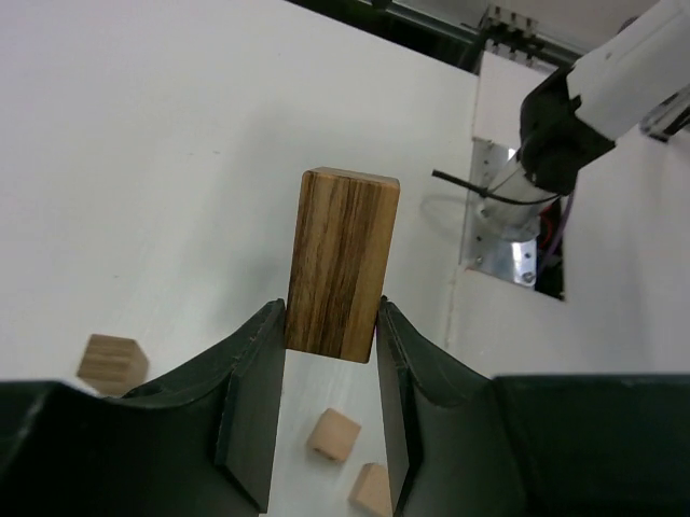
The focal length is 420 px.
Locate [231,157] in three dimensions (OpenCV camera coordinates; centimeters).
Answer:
(-12.7, -10.9, 45.4)

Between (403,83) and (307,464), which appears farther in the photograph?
(403,83)

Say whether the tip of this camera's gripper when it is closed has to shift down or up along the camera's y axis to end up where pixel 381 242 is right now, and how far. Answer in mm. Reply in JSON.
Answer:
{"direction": "up", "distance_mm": 23}

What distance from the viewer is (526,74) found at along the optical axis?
2.146 feet

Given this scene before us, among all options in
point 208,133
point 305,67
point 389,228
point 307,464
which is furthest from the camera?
point 305,67

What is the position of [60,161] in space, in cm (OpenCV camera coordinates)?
(-27.9, -9.5, 40.5)

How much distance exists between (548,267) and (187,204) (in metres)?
0.399

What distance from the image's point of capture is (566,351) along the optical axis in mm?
433

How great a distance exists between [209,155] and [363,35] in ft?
1.055

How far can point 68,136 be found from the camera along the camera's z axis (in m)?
0.420

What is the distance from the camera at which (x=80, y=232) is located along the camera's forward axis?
377mm

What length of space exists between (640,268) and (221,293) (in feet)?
1.622

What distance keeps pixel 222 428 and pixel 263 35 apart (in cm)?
59.6

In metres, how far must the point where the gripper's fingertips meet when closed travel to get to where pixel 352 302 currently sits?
0.019

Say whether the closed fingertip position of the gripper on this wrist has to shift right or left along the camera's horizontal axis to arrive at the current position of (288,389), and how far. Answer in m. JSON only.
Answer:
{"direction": "left", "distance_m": 0.045}

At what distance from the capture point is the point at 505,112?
59.8 cm

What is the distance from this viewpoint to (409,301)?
423mm

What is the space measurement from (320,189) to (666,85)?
0.333m

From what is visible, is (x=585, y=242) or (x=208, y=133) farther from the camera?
(x=585, y=242)

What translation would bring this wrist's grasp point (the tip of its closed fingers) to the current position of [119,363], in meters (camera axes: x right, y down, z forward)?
(-0.148, 0.052, 0.132)

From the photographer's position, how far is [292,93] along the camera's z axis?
1.715ft

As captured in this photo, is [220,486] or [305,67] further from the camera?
[305,67]

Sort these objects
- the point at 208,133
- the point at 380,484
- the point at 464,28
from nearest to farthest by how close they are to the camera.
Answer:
the point at 380,484 < the point at 208,133 < the point at 464,28

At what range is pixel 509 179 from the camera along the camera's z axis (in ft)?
1.470

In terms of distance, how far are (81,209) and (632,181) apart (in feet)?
2.245

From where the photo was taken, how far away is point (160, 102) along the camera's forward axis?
467mm

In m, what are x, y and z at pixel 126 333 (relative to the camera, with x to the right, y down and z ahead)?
(-0.184, 0.061, 0.346)
